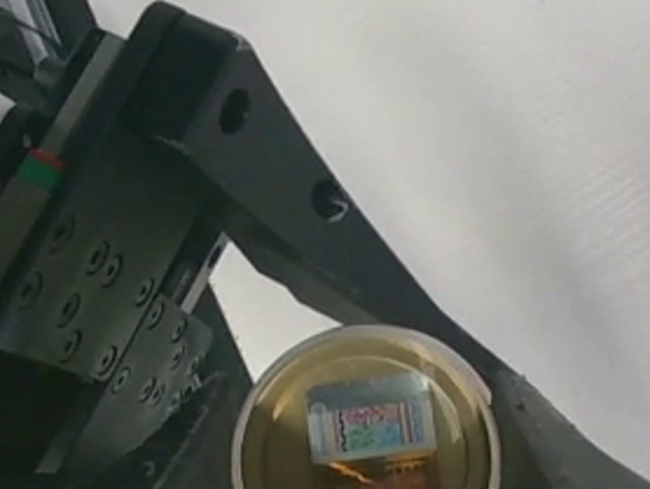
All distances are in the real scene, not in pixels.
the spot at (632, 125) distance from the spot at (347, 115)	138 mm
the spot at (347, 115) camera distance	452 mm
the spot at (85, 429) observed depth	178 mm
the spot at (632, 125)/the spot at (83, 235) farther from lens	the spot at (632, 125)
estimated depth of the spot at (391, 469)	134 mm
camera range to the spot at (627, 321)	367 mm
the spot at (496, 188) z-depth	407 mm
